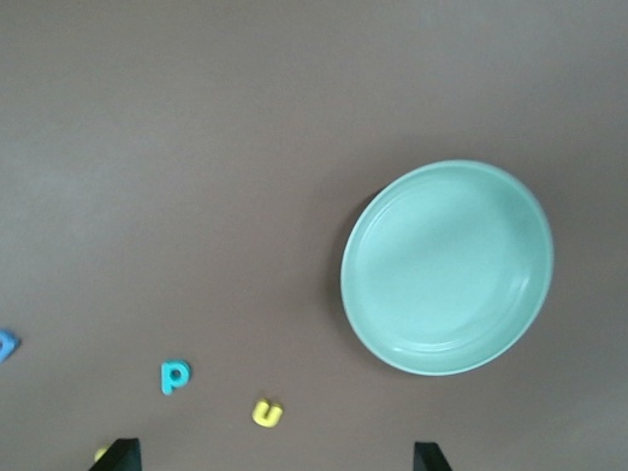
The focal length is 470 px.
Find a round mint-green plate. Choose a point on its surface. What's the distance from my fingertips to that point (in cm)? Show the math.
Where the fingertips would meet: at (281, 452), depth ≈ 16.4 cm
Round mint-green plate: at (446, 265), depth ≈ 44.0 cm
Ahead = object depth - fingertip depth = 44.0 - 16.4 = 27.6 cm
Right of the fingertips ≈ 13.8 cm
Down from the fingertips ≈ -7.6 cm
Distance = sqrt(ahead^2 + right^2 + down^2) = sqrt(27.6^2 + 13.8^2 + (-7.6)^2) = 31.8 cm
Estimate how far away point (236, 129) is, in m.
0.394
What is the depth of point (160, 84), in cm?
37.9
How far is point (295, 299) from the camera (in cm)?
43.6
